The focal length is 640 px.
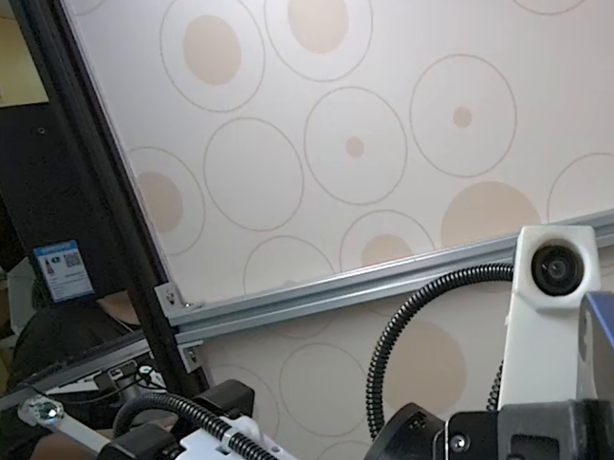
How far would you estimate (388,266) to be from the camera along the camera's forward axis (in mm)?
658

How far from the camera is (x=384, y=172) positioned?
0.669 m

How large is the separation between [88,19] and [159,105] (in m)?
0.093

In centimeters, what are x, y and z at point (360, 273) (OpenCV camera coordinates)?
(5.7, 4.2, 67.2)

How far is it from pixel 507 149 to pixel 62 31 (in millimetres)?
435

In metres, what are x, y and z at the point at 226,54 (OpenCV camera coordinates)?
(-0.062, -0.151, 0.716)

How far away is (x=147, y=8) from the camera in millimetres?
740

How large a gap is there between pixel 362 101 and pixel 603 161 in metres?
0.240

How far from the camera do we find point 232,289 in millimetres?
754

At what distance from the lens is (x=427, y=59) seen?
0.638 m

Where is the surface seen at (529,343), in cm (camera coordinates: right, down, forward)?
(8.8, 4.2, 24.4)

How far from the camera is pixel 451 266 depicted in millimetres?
633

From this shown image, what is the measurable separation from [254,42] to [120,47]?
13.5cm

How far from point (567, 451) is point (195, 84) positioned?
0.629 m

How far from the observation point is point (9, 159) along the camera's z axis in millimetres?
950

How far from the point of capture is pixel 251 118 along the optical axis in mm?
716

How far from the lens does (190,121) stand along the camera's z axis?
74.2 cm
